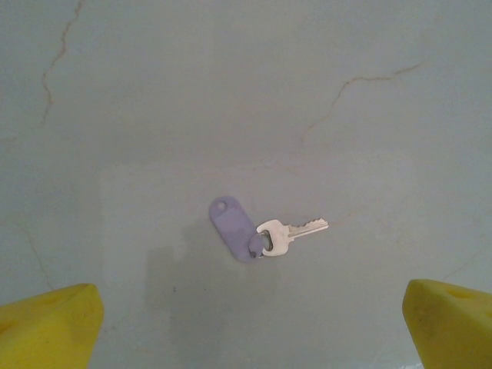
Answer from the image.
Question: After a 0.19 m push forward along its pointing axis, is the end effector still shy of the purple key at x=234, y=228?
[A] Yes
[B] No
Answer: B

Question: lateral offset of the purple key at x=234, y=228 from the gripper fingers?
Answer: 1.1 cm to the left

